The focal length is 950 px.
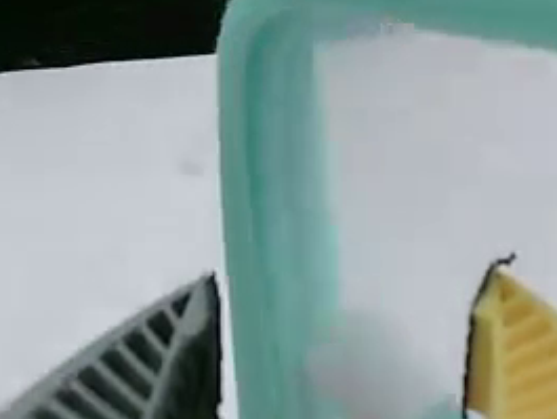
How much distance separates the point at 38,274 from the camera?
38.2 centimetres

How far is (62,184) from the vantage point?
0.426 metres

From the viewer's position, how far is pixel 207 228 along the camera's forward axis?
412 millimetres

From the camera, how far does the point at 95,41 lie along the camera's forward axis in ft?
2.341

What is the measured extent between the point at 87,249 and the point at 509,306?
0.288 metres

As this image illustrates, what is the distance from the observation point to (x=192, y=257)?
39.7 cm

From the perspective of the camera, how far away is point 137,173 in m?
0.437

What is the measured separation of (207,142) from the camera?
46.0 cm

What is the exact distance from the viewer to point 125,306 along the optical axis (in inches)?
14.64

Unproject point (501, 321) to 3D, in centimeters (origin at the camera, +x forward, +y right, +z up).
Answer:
(12.5, 2.9, -1.4)

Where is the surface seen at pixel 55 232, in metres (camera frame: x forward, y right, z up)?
(0.401, -0.093, -0.009)

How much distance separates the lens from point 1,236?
39.7cm

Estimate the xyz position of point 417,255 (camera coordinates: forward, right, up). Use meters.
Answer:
(0.387, 0.056, -0.018)
